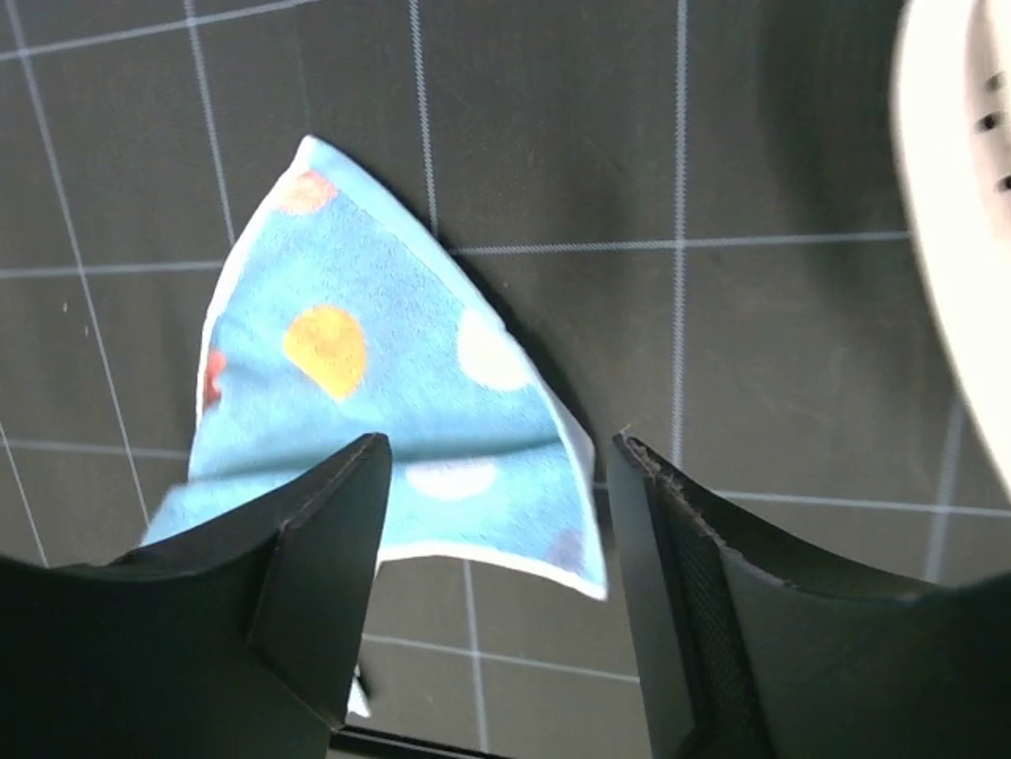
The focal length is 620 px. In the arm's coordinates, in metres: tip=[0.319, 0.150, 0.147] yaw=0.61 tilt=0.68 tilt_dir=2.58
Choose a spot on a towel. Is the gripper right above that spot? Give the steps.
Towel: at (345, 328)
Where the gripper would land: (592, 349)
Gap right in the picture ≈ -0.116 m
Gap up in the picture ≈ 0.003 m
Picture right, in the arm's axes = (cos(yaw), sin(yaw)) = (cos(0.61), sin(0.61)) = (0.820, 0.573)
Picture up, in the arm's axes = (-sin(yaw), cos(yaw)) = (-0.573, 0.820)
Move = gap right × picture right + gap up × picture up = -0.116 × (0.820, 0.573) + 0.003 × (-0.573, 0.820) = (-0.097, -0.064) m
New position = tip + move = (0.319, 0.150) + (-0.097, -0.064) = (0.222, 0.086) m
Length of the move = √((-0.097)² + (-0.064)²) = 0.116 m
Lined up (within 0.02 m)? 0.116 ≥ 0.02, so no
